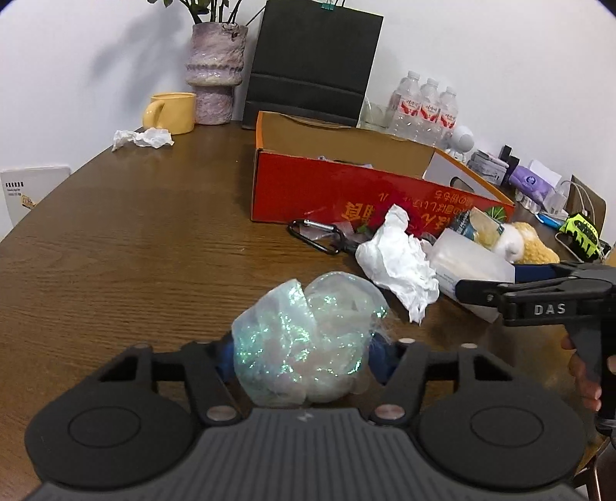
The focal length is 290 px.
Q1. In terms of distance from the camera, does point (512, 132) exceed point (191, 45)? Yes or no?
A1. yes

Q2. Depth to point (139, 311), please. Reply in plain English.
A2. 164 millimeters or so.

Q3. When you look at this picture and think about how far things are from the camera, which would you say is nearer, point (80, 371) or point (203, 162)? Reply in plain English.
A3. I'd say point (80, 371).

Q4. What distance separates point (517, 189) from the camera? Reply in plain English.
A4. I'd say 667 millimeters.

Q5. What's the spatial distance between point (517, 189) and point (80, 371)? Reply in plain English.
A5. I'd say 972 millimeters.

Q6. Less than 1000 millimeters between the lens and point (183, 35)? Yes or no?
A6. yes

